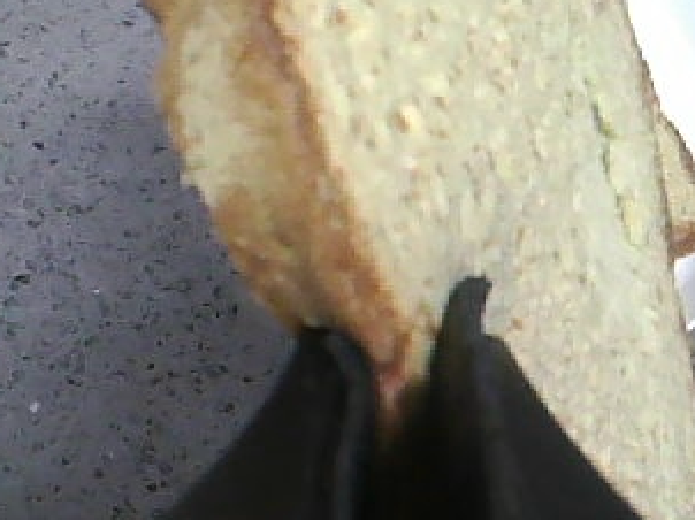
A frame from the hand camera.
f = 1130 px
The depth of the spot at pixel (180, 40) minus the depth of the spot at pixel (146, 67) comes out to -8 in.
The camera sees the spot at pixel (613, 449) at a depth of 6 in.
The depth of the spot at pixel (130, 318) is 12 in.
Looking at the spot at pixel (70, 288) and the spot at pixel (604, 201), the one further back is the spot at pixel (70, 288).
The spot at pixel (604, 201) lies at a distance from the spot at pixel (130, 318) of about 6 in.
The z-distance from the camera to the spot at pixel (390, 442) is 4 in.
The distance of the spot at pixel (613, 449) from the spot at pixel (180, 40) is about 3 in.
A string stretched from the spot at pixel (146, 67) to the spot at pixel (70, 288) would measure 3 in.
